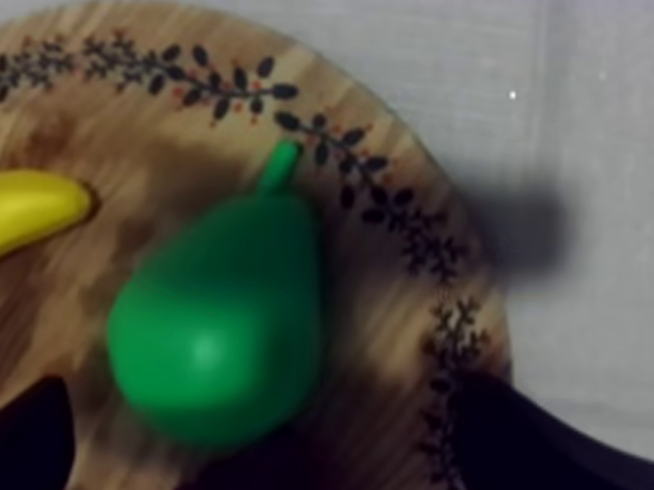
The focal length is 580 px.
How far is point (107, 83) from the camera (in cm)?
20.6
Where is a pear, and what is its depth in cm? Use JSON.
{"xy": [220, 338], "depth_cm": 16.4}
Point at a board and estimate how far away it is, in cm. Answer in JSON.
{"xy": [197, 127], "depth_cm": 20.4}
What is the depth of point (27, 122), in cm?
21.5
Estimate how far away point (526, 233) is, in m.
0.195
